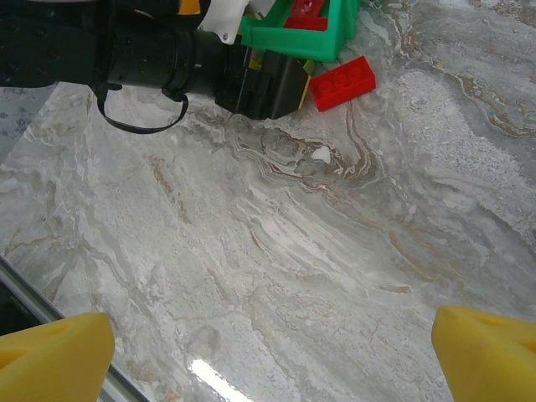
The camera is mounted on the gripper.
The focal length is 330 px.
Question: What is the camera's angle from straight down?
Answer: ~30°

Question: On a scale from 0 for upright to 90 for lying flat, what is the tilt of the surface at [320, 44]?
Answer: ~44°

